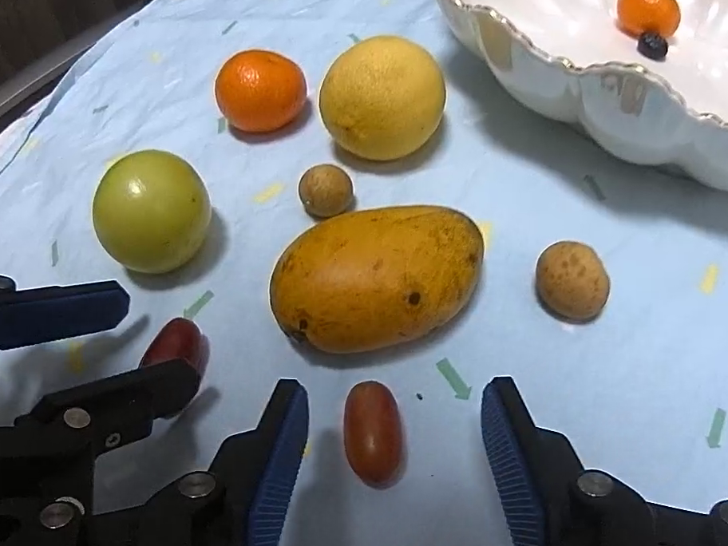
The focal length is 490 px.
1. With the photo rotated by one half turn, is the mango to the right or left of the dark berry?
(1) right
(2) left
(1) right
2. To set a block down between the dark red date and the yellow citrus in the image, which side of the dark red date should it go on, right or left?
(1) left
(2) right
(2) right
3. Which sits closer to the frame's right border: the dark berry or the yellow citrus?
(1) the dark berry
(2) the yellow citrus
(1) the dark berry
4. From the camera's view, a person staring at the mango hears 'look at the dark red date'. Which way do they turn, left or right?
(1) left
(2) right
(1) left
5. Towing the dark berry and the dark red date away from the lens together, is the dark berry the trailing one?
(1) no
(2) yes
(1) no
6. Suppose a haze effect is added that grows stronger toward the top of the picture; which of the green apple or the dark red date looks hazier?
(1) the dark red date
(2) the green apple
(2) the green apple
